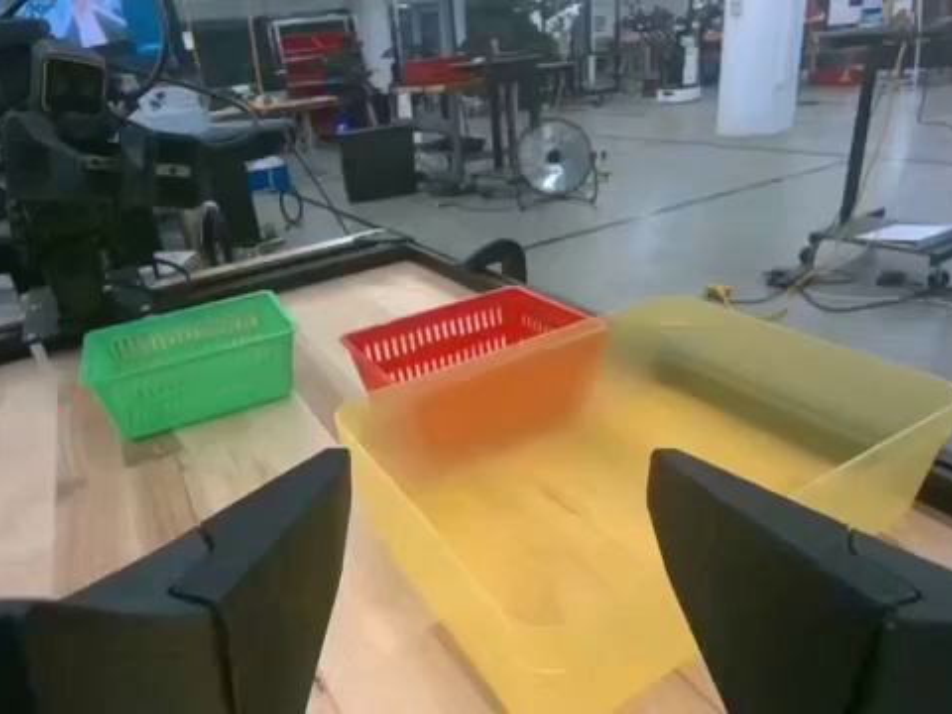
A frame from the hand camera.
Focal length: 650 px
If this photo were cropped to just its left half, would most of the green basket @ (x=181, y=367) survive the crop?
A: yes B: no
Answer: A: yes
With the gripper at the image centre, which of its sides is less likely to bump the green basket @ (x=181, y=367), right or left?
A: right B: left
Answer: A: right
